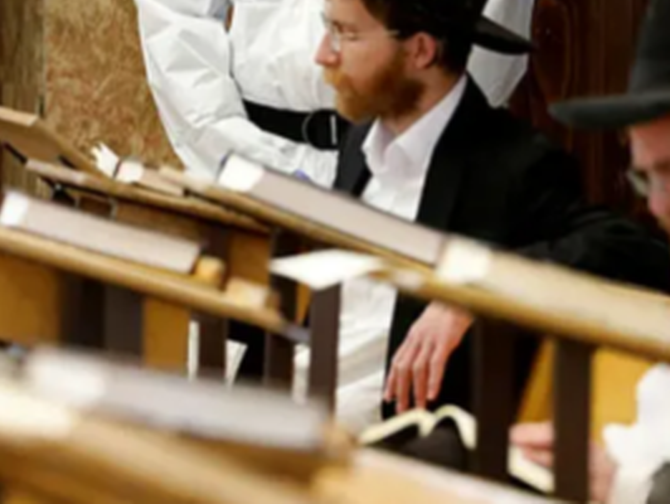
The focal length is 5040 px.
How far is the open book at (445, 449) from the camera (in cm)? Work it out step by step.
Edges: (362, 431), (552, 482)
Actual span ≈ 26.0 cm
Span in pixels = √((552 − 362)² + (482 − 431)²) = 197 px
Distance from the camera = focal length × actual span / span in pixels = 5040 × 26.0 / 197 = 665.2 cm
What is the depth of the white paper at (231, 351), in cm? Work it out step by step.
Edges: (195, 319), (195, 377)
Actual span ≈ 10.1 cm
Span in pixels = 377 − 319 = 58 px
Distance from the camera = focal length × actual span / span in pixels = 5040 × 10.1 / 58 = 877.7 cm
